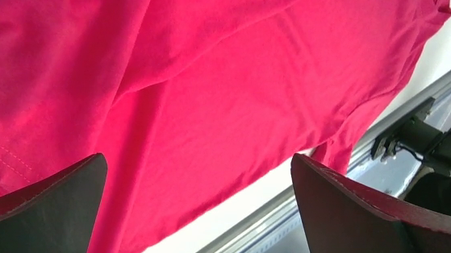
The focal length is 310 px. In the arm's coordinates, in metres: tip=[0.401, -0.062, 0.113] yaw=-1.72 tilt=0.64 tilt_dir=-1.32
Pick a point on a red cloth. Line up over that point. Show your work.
Red cloth: at (197, 54)
Spot straight below the gripper: (117, 90)
Gap right in the image ≈ 0.067 m
Gap up in the image ≈ 0.007 m
Image right, in the arm's axes = (cos(yaw), sin(yaw)) = (cos(-1.72), sin(-1.72)) = (-0.149, -0.989)
Image up, in the arm's axes = (-sin(yaw), cos(yaw)) = (0.989, -0.149)
Move = gap right × image right + gap up × image up = 0.067 × (-0.149, -0.989) + 0.007 × (0.989, -0.149) = (-0.003, -0.067) m
New position = tip + move = (0.401, -0.062) + (-0.003, -0.067) = (0.398, -0.129) m
Distance to move = √((-0.003)² + (-0.067)²) = 0.067 m
Lined up to begin with (within 0.02 m)? 0.067 ≥ 0.02, so no
